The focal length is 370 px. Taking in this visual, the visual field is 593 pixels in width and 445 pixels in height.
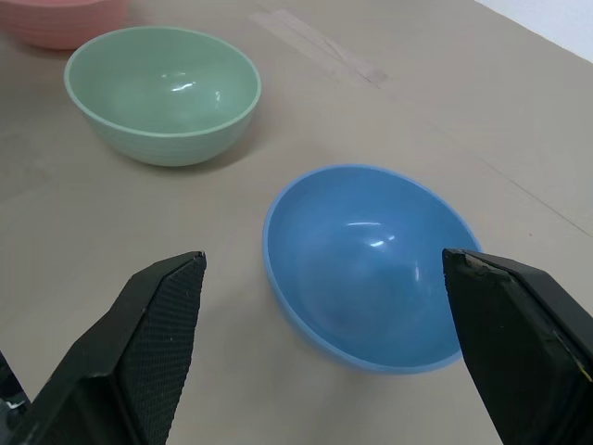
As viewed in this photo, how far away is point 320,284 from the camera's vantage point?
231 mm

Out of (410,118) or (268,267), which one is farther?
(410,118)

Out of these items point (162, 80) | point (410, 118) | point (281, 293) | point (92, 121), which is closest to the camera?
point (281, 293)

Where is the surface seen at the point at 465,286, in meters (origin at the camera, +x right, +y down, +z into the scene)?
(0.042, 0.016, 0.087)

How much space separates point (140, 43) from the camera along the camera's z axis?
0.935 feet

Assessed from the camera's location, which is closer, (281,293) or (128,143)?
(281,293)

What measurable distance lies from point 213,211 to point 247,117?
0.230ft

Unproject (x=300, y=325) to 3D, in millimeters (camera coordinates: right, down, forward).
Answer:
(5, 47, 163)

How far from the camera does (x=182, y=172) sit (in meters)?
0.272

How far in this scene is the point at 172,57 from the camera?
0.305m

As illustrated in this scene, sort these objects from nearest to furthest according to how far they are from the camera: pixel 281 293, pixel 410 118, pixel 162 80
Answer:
1. pixel 281 293
2. pixel 162 80
3. pixel 410 118

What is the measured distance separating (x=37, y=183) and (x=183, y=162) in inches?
3.94

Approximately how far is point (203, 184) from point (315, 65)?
0.224m

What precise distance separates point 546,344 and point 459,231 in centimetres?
18.7

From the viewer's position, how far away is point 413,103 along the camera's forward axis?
406mm

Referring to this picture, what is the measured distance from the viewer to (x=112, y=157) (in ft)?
0.887

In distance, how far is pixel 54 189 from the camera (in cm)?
24.6

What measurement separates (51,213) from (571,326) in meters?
0.269

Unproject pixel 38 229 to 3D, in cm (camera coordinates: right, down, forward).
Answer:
(-15.8, 0.6, 22.7)

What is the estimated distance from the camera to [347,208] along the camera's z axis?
25.1 cm

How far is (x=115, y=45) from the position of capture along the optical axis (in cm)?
27.3

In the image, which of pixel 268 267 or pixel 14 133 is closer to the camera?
pixel 268 267

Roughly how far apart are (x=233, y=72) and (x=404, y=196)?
0.173 m
